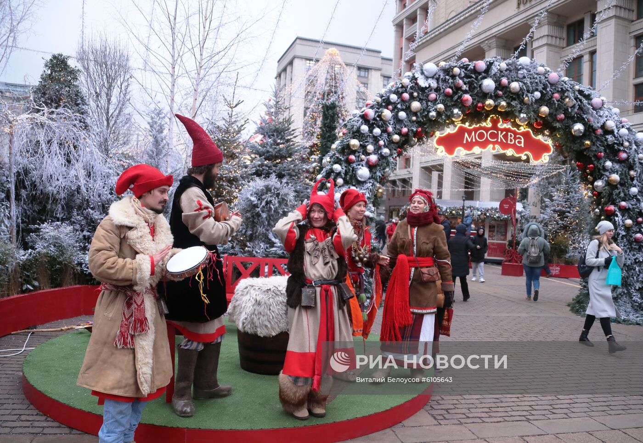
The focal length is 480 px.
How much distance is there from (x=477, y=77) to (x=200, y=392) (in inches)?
299

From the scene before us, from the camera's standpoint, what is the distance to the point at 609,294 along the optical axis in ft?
22.4

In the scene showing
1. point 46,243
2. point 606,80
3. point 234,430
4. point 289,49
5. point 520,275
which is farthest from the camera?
point 289,49

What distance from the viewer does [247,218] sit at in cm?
963

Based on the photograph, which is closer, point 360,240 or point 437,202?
point 360,240

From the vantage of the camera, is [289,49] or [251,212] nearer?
[251,212]

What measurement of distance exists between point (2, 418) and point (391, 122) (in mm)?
7112

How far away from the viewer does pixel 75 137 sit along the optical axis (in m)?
9.63

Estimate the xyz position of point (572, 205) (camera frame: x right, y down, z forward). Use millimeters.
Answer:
(10849, -696, 20688)

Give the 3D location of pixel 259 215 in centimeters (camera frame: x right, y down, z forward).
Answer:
(-125, -11, 957)

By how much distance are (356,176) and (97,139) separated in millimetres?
6294

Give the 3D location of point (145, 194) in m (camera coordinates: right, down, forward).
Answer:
(-1.14, -0.17, 3.10)

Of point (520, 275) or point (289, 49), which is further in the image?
point (289, 49)

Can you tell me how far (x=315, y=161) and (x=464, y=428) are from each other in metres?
8.49

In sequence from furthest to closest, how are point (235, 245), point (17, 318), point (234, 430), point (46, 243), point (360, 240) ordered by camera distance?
point (235, 245)
point (46, 243)
point (17, 318)
point (360, 240)
point (234, 430)

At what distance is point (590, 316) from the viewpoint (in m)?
7.18

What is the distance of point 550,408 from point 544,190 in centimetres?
2139

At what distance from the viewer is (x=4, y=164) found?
9.55 meters

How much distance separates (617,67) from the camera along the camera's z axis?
24.8 meters

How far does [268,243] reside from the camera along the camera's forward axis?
9.70 m

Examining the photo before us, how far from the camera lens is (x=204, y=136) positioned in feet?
12.5

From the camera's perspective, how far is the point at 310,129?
15.9 m

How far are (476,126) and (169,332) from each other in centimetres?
835
